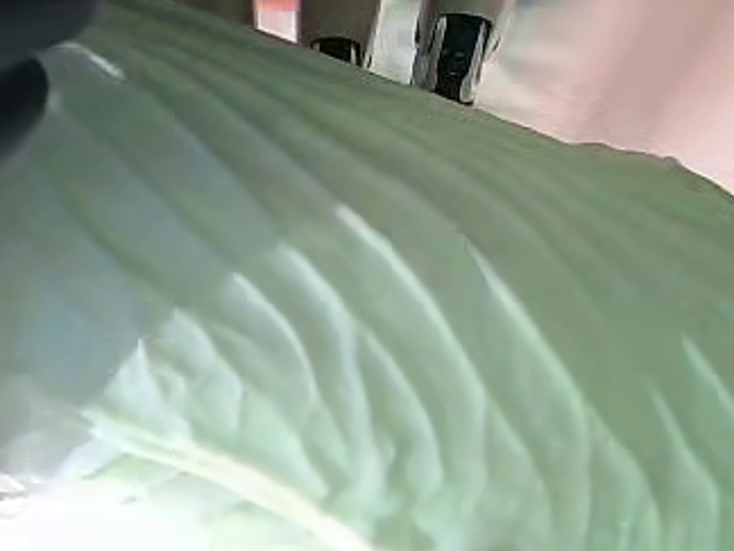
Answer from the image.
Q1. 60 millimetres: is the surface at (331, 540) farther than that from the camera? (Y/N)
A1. Y.

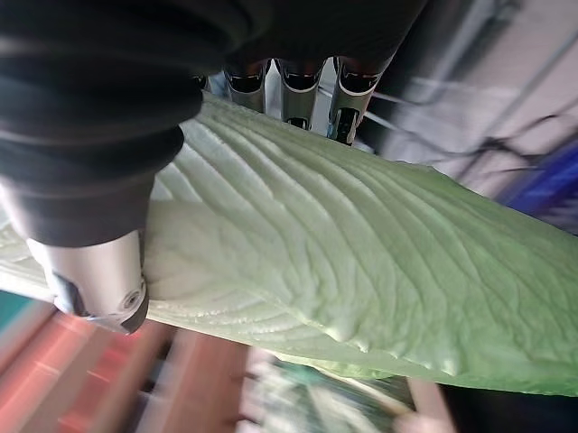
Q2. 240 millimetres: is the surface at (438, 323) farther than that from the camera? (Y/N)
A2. N.

